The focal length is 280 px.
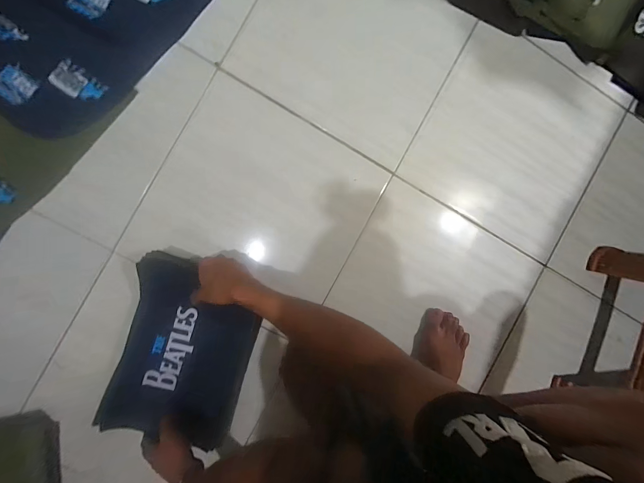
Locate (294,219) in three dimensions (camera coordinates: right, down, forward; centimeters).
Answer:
(-5.7, -4.6, 58.2)

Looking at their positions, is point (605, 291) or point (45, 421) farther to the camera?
point (605, 291)

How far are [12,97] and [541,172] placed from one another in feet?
3.44

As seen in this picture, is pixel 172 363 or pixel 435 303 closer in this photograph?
pixel 172 363

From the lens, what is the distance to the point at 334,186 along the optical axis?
1.889 ft

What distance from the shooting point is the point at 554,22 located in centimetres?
62.4

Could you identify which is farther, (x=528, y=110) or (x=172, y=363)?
(x=528, y=110)

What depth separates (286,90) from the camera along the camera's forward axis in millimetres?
562

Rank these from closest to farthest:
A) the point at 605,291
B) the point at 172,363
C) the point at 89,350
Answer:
1. the point at 172,363
2. the point at 89,350
3. the point at 605,291

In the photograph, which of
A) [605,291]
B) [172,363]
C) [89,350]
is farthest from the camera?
[605,291]

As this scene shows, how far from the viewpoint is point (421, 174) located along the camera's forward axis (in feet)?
1.97

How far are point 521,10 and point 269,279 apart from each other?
2.594ft

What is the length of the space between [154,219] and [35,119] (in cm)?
30.9

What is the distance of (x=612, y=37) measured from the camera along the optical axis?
0.63 metres

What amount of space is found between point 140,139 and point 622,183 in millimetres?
1081

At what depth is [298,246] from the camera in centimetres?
58.3

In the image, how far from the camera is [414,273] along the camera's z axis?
59.9 cm

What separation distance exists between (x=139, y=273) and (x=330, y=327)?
35.8cm

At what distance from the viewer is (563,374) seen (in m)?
0.65

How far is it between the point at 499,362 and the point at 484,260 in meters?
0.23

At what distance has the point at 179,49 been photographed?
20.97 inches

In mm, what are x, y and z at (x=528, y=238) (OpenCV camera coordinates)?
(456, -8, 624)

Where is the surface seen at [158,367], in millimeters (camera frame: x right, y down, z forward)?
(-305, 234, 527)
